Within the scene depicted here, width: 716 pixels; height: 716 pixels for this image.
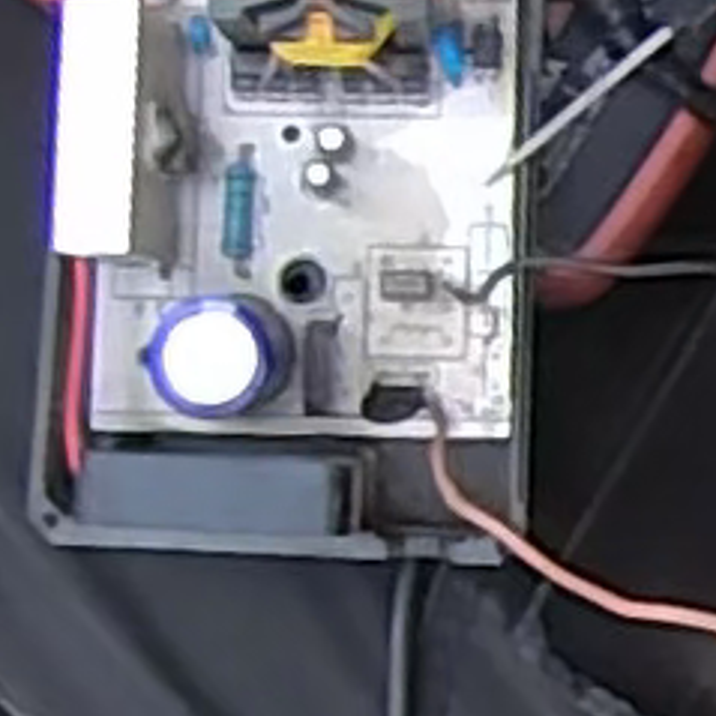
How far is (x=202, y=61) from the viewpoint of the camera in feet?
0.991

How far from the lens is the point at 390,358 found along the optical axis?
301 mm

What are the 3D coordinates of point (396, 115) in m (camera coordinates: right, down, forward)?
(0.006, -0.040, 0.302)

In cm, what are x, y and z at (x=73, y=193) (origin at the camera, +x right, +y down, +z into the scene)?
(-4.2, -2.5, 27.6)

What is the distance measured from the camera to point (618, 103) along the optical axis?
0.316 m

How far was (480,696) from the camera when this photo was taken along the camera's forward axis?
1.018 ft

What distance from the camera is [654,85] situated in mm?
315

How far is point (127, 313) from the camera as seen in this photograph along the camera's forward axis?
0.997ft

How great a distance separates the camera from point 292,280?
303 mm

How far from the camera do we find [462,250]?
301 millimetres

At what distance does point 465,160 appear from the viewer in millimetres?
301
